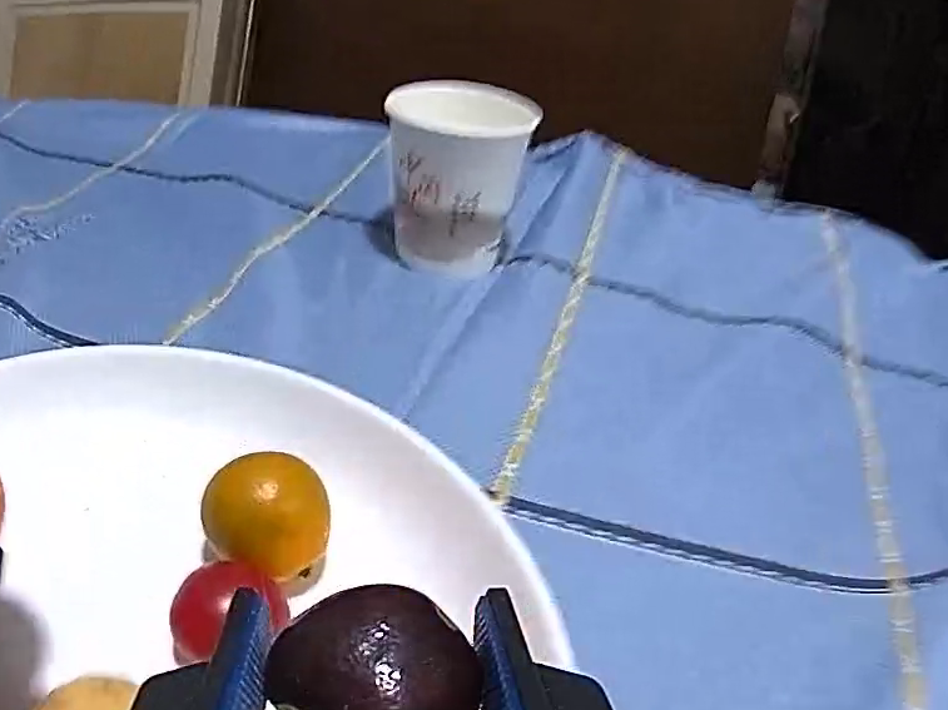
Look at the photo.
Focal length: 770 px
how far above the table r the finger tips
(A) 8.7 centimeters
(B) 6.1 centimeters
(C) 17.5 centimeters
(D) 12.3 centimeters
A

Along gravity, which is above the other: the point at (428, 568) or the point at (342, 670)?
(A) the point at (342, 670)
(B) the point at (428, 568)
A

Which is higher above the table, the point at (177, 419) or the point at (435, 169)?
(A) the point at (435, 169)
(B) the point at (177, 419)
A

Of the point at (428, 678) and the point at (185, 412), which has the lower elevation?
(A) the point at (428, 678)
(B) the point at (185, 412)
B

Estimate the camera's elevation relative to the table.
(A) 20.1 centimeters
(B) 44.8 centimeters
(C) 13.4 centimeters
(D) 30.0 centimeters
A

